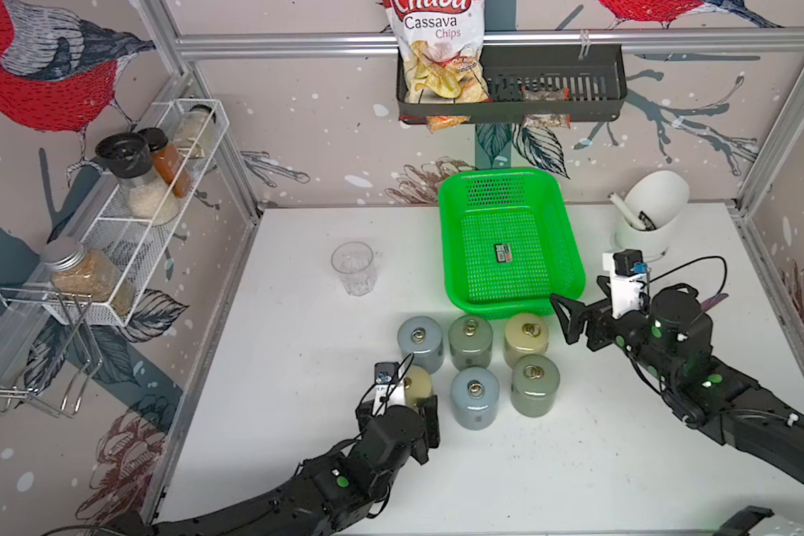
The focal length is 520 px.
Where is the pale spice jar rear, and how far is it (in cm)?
(195, 129), 86.1 cm
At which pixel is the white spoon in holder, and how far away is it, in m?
(644, 220), 1.135 m
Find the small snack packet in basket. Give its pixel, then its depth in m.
(544, 119), 0.905 m
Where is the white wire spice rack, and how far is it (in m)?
(120, 240), 0.756 m
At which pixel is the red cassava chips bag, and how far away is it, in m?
(437, 13), 0.831 m
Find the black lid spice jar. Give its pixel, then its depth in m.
(128, 155), 0.694 m
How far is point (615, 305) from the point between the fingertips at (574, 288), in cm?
10.8
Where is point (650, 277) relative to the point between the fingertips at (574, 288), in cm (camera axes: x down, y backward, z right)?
-2.4, 13.6, 7.2
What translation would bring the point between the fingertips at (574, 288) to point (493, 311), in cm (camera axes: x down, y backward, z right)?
5.1, -12.7, -12.0
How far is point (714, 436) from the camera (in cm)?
59.5
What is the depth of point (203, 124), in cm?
86.7
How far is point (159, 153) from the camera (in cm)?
75.5
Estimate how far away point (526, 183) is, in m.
1.184
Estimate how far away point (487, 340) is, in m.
0.917
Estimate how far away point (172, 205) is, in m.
0.771
